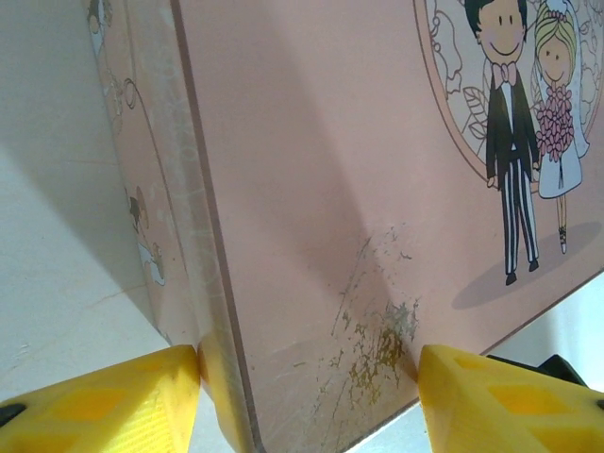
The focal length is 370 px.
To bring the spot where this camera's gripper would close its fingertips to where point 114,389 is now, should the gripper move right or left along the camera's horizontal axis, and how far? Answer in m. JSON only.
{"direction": "left", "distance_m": 0.037}

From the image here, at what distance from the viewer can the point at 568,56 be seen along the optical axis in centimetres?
12.9

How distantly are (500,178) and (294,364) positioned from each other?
8.2 cm

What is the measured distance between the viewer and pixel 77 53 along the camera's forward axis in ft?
0.397

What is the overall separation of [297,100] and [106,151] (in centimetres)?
8.8

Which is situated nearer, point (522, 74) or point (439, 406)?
point (439, 406)

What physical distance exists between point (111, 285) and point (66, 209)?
0.098ft

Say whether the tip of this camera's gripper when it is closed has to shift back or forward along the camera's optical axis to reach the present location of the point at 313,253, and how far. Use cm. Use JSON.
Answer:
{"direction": "back", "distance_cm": 1.9}

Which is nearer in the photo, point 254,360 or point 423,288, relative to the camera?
point 254,360

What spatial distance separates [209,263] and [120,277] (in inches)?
3.27

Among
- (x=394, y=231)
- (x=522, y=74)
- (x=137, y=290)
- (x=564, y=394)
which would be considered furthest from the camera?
(x=137, y=290)

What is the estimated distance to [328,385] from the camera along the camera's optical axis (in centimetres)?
8.0

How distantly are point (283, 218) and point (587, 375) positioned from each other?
450mm

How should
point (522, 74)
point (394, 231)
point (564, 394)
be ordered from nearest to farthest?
point (564, 394)
point (394, 231)
point (522, 74)

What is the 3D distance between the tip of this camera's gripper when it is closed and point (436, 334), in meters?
0.035

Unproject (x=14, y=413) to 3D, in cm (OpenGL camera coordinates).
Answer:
(-4.8, -3.2, -6.2)

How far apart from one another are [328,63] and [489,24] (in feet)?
0.197

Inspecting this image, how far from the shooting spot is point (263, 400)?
0.072m

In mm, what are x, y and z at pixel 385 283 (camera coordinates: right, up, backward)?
(19, -13, -86)

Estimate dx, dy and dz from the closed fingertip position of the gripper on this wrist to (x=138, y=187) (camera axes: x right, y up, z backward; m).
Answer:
(-0.049, 0.046, -0.014)

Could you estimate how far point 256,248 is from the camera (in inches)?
2.68

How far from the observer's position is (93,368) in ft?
0.422

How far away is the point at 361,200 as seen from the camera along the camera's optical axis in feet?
0.264

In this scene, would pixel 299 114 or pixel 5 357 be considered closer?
pixel 299 114

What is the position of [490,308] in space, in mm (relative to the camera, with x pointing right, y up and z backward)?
(56, -25, -111)

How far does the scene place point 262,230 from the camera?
0.068 meters

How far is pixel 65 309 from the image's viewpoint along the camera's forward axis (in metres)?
0.123
